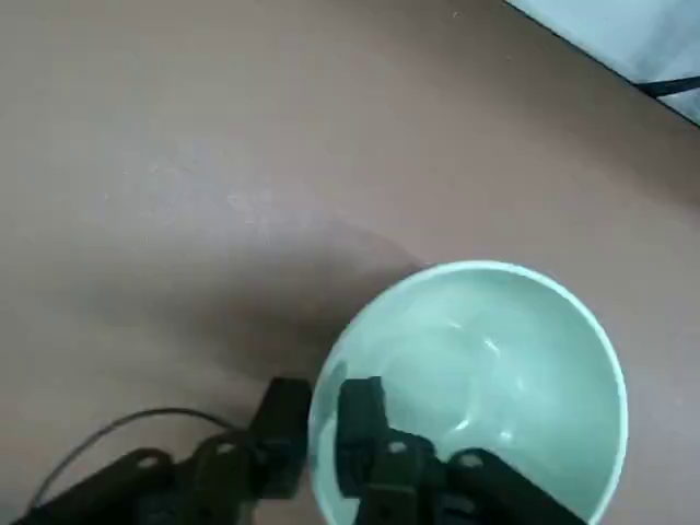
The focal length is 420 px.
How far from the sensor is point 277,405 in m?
0.12

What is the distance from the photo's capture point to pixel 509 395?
186 millimetres

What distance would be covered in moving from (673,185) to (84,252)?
0.29 meters

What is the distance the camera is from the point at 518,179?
0.21 metres

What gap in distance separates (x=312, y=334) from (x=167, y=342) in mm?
62

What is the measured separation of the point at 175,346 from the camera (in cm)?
18.1

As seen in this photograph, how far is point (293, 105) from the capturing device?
18.8cm

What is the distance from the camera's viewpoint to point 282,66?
0.615ft

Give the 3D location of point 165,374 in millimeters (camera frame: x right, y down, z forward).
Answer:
(-80, 46, 180)

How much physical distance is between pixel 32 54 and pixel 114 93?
0.03 meters

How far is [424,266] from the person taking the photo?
0.655ft

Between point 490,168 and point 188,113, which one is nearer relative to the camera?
point 188,113

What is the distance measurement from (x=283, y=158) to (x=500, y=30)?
0.406ft

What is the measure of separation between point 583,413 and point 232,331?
14.8cm

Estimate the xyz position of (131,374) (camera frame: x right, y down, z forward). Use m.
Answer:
(-0.094, 0.046, 0.178)

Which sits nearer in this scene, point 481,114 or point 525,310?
point 525,310

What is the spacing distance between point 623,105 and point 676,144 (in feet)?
0.12

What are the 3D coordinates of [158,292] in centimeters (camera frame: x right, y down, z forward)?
(-8.3, 1.1, 17.9)

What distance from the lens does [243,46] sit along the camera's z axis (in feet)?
0.60

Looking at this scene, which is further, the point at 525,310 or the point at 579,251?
the point at 579,251

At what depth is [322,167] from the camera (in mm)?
191
